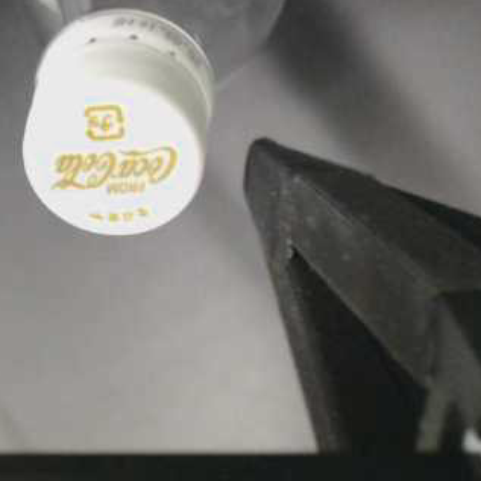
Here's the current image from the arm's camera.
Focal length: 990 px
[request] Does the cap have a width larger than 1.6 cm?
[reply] yes
